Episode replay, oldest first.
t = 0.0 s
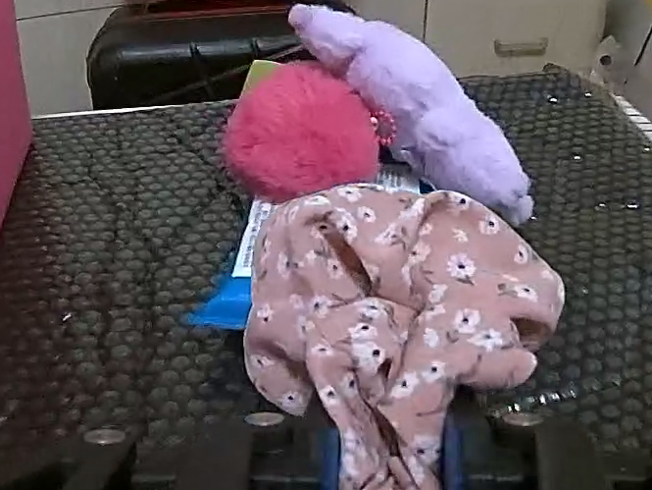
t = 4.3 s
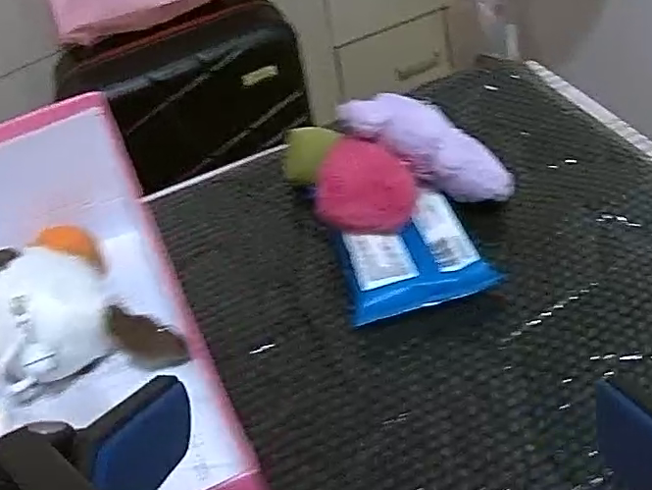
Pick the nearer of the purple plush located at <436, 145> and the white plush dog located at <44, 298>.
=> The white plush dog
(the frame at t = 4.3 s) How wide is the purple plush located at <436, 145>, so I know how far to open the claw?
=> 3.8cm
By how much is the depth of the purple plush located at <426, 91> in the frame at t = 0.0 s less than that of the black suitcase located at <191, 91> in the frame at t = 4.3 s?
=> 68.4cm
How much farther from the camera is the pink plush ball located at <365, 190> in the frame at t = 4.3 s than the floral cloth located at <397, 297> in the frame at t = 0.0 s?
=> 27.1cm
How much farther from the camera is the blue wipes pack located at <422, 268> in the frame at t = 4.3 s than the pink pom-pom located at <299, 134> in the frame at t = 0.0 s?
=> 14.7cm
